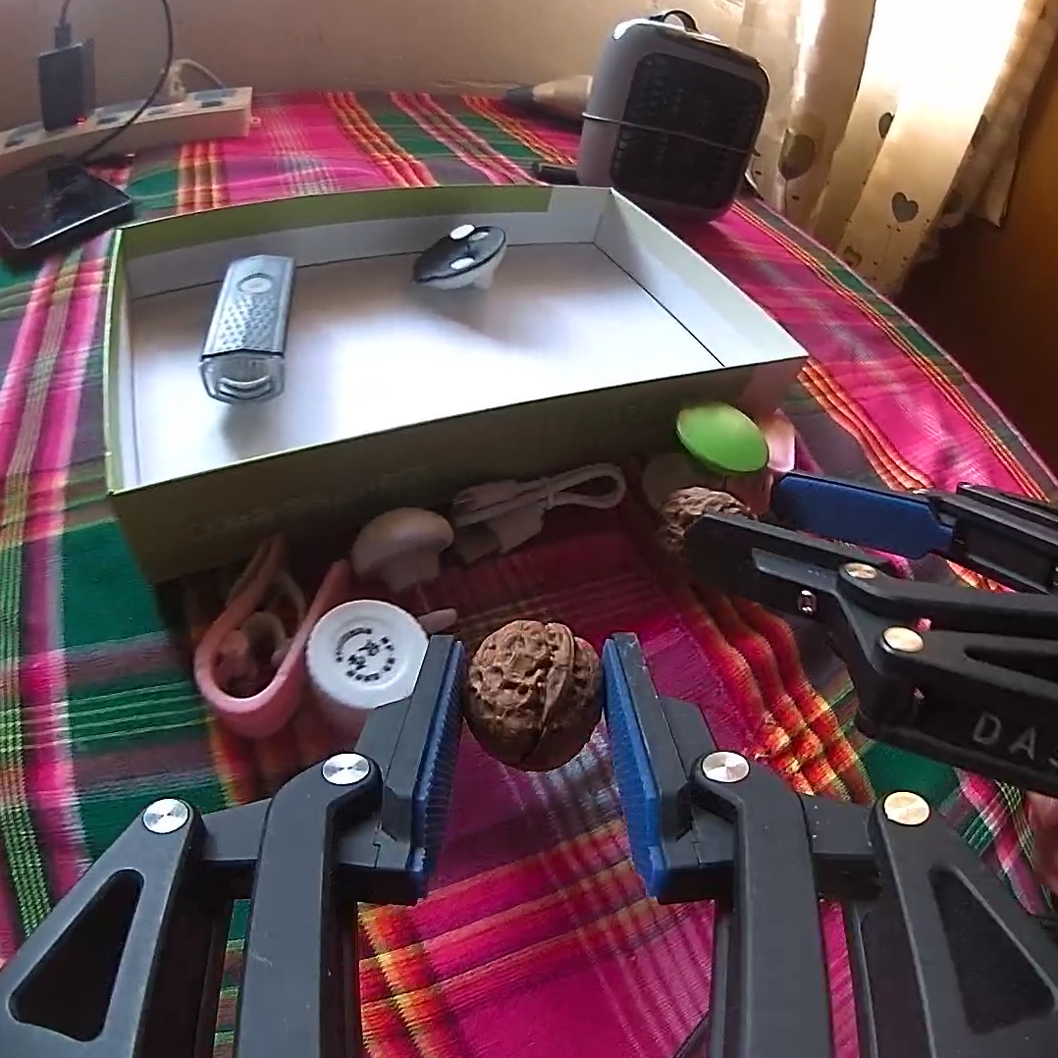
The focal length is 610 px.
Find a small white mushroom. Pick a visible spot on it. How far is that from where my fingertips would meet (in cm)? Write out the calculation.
Where the fingertips would meet: at (530, 656), depth: about 13.1 cm
Small white mushroom: at (403, 543), depth: about 14.3 cm
Forward = object depth - fingertip depth = 14.3 - 13.1 = 1.2 cm
Right of the fingertips: about -3.0 cm
Down from the fingertips: about -2.4 cm
Distance = sqrt(forward^2 + right^2 + down^2) = sqrt(1.2^2 + (-3.0)^2 + (-2.4)^2) = 4.0 cm
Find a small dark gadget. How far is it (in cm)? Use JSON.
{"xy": [49, 206], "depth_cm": 23.2}
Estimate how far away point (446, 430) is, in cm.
15.2
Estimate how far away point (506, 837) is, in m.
0.120
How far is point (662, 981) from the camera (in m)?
0.102
